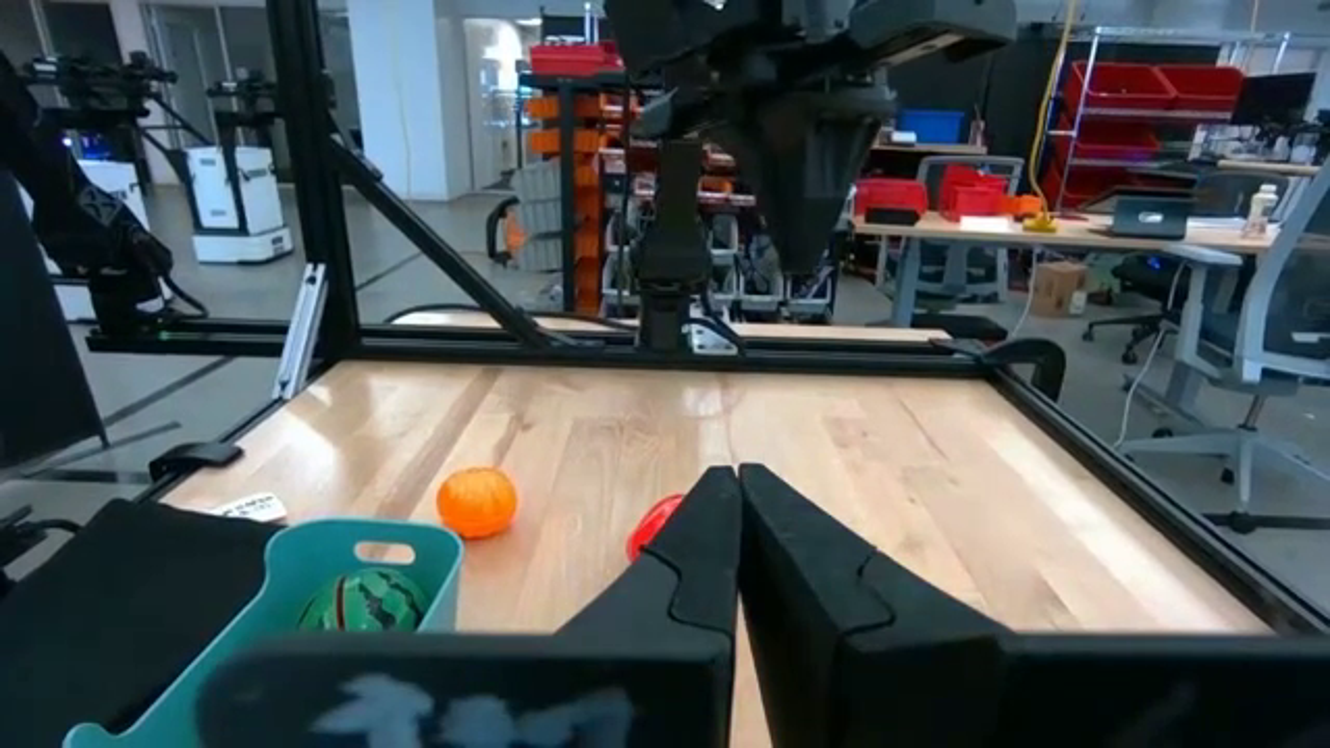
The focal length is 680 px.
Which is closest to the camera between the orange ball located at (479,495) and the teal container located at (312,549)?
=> teal container
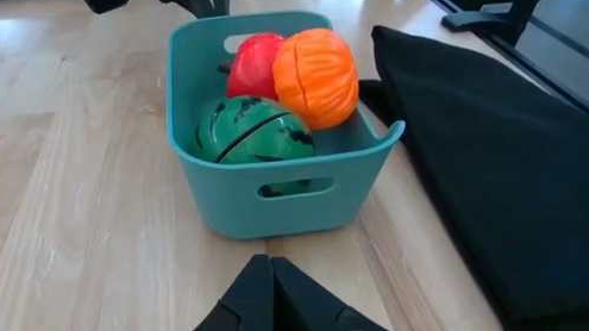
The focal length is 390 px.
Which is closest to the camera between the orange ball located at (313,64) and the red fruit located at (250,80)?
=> orange ball
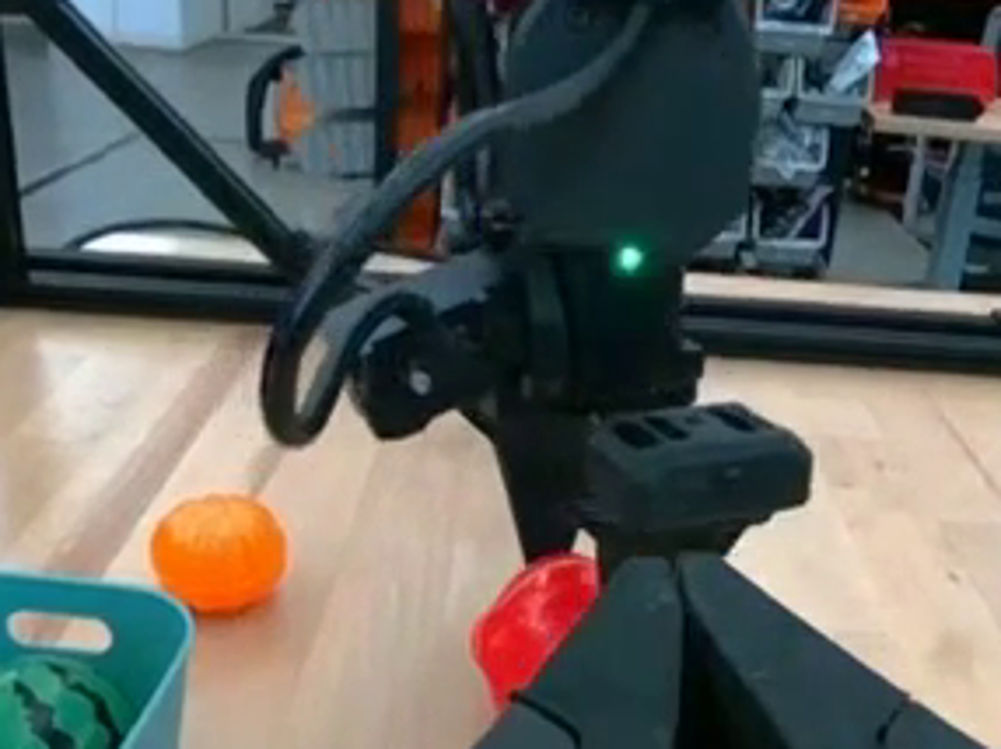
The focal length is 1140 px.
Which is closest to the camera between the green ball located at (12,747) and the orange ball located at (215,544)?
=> green ball
